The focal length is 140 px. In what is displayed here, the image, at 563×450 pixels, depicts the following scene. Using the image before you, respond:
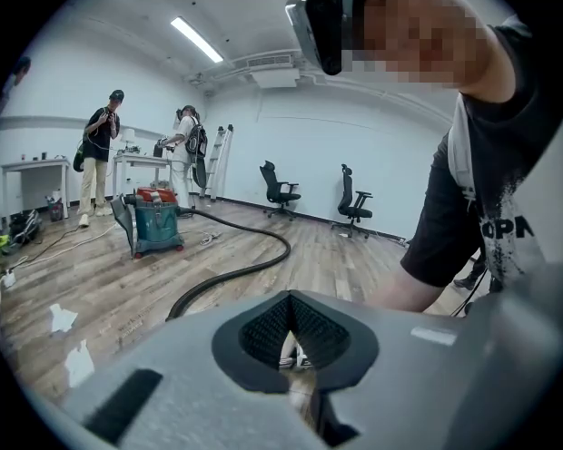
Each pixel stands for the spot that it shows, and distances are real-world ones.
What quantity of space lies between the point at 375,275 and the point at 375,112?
3.084m

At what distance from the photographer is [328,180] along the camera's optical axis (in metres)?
2.564

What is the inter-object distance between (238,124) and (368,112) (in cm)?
288.9

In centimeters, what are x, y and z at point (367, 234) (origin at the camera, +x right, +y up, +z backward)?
(145.8, -16.1, -210.7)

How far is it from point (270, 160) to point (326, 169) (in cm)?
119.6

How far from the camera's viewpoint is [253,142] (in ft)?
9.247

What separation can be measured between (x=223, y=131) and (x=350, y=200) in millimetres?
3278

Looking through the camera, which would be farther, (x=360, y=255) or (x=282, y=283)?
(x=360, y=255)

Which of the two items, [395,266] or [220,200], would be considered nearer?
[395,266]

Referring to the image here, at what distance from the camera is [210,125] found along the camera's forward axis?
302.6 centimetres

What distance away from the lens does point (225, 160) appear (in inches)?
120.80

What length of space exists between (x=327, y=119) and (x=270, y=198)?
2.003 m

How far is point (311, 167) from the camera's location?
8.521 feet

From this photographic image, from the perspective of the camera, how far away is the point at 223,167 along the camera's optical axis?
10.209 feet

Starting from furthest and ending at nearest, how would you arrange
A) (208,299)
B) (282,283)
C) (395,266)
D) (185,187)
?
(185,187), (395,266), (282,283), (208,299)

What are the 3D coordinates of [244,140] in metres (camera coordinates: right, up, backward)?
(-0.861, 1.971, -2.860)

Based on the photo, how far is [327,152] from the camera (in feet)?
8.041

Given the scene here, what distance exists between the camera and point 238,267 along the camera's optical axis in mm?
852

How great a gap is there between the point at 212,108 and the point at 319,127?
300.3cm

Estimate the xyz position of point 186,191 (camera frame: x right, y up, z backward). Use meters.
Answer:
(-1.253, 0.438, -1.598)

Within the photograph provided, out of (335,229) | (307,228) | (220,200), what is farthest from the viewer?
(220,200)

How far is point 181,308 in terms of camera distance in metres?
0.451

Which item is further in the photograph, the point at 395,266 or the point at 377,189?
the point at 377,189
